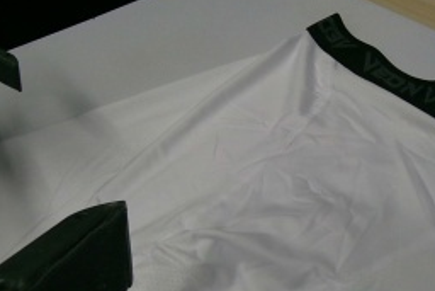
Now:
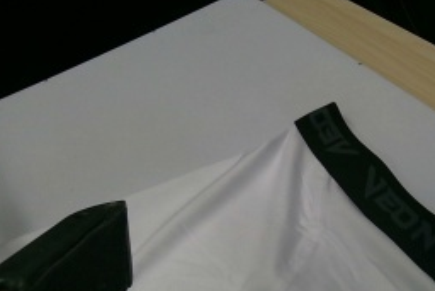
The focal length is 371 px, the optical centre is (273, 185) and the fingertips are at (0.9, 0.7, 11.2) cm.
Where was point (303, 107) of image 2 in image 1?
[313, 18]
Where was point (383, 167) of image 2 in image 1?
[377, 52]
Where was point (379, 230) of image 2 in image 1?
[376, 89]
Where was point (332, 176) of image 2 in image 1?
[338, 61]
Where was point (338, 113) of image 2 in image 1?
[341, 21]
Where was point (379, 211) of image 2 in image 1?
[376, 79]
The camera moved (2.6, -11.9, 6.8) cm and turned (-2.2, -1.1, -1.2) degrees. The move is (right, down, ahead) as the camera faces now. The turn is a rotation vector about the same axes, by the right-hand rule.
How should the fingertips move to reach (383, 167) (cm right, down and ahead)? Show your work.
In image 1: (377, 52)
Lens distortion: small
Corrected for the turn = (377, 52) rotated by (2.2, 1.1, 1.2) degrees = (389, 37)
Parallax in y = 37 - 167 = -130 px
Pixels from centre = 37 - 185 = -148 px
Depth = (focal length · move down - pixels from centre · move ahead) / parallax = (371 · (-11.9) - (-148) · 6.8) / (-130) = (-4414.9 - (-1006.4)) / (-130) = -3408.5 / (-130) = 26.2 cm
Right of the camera = (x - centre x) · depth / focal length = (383 - 273) · 26.2 / 371 = 7.8 cm
Down from the camera = (y - centre y) · depth / focal length = (167 - 185) · 26.2 / 371 = -1.3 cm
Offset = (right, down, depth) - fingertips = (7.8, -1.3, 26.2) - (0.9, 0.7, 11.2) = (6.9, -2.0, 15.0) cm
Is that point where the fingertips would close? no
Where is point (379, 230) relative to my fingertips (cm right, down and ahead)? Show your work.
In image 1: (376, 89)
Lens distortion: small
Corrected for the turn = (376, 89) rotated by (2.2, 1.1, 1.2) degrees = (387, 75)
Parallax in y = 75 - 230 = -155 px
Pixels from centre = 75 - 185 = -110 px
Depth = (focal length · move down - pixels from centre · move ahead) / parallax = (371 · (-11.9) - (-110) · 6.8) / (-155) = (-4414.9 - (-748)) / (-155) = -3666.9 / (-155) = 23.7 cm
Right of the camera = (x - centre x) · depth / focal length = (379 - 273) · 23.7 / 371 = 6.8 cm
Down from the camera = (y - centre y) · depth / focal length = (230 - 185) · 23.7 / 371 = 2.9 cm
Offset = (right, down, depth) - fingertips = (6.8, 2.9, 23.7) - (0.9, 0.7, 11.2) = (5.9, 2.2, 12.5) cm
Is that point where the fingertips would close? no
